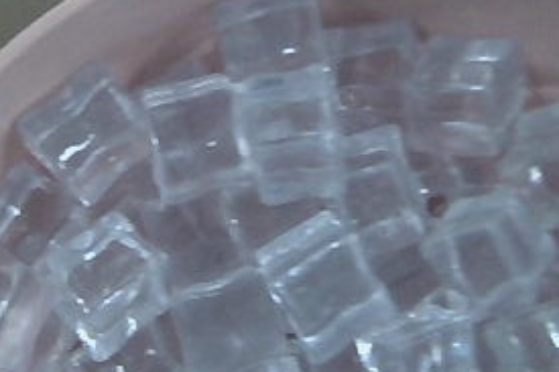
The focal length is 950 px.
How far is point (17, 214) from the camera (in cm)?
21.3
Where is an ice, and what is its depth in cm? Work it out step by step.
Position in the image: (86, 133)
Edges: (47, 168), (130, 99)
Span in pixels = √((130 − 47)² + (168 − 99)²) = 108 px
True span ≈ 2.5 cm
Depth = focal length × true span / span in pixels = 950 × 2.5 / 108 = 22.0 cm
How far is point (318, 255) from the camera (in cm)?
21.7
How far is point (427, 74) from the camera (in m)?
0.226
